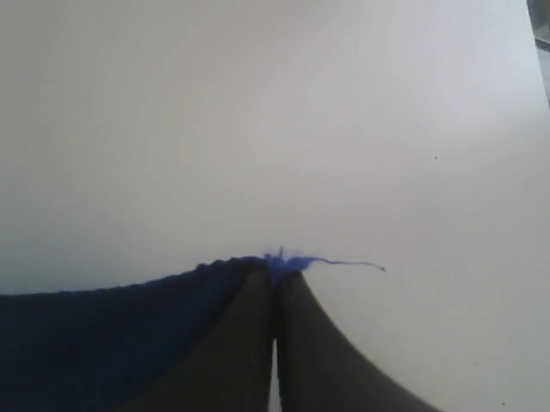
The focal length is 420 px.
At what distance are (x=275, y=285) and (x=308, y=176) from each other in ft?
0.395

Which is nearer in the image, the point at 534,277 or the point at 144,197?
the point at 144,197

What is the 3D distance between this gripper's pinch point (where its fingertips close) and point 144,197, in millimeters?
90

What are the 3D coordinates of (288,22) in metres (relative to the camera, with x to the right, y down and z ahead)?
(0.008, -0.096, 0.247)

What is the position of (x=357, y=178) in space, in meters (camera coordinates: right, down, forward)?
(0.045, -0.005, 0.229)

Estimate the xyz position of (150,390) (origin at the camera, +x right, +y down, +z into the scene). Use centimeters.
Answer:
(-1.8, 3.0, 6.2)

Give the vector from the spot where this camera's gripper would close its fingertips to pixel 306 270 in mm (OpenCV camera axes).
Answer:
(16, 8, 81)

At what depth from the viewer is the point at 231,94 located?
0.218 m

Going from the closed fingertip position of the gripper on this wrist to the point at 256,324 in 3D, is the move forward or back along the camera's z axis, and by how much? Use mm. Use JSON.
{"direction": "back", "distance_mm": 35}

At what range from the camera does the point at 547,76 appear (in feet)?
1.045

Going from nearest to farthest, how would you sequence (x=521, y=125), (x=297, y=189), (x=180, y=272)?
1. (x=180, y=272)
2. (x=297, y=189)
3. (x=521, y=125)

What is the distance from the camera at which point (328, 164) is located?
225 millimetres

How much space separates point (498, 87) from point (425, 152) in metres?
0.091

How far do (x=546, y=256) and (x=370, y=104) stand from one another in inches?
5.57

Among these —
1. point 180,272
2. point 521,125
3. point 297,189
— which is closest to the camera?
point 180,272

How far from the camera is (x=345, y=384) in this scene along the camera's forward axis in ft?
0.216

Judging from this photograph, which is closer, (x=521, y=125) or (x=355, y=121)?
(x=355, y=121)

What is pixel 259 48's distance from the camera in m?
0.234

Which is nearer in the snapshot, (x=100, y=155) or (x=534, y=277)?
(x=100, y=155)

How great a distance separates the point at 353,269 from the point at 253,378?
14.9 centimetres

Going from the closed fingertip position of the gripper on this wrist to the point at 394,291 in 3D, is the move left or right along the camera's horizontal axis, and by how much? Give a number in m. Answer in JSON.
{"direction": "right", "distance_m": 0.061}

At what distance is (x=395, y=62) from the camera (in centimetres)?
26.8

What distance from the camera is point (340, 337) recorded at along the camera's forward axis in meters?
0.082

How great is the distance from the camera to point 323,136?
0.230 m

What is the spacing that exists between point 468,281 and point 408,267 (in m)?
0.038

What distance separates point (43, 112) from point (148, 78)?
0.159 ft

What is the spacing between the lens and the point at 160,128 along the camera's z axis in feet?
0.651
